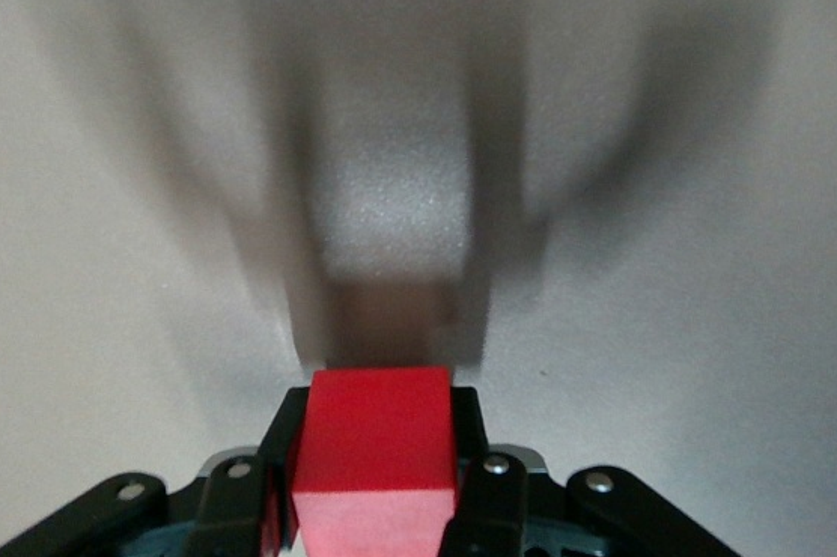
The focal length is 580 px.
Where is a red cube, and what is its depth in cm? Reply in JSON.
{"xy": [378, 447], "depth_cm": 13.1}
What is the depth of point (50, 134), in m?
0.132
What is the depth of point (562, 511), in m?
0.109
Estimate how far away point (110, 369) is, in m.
0.178
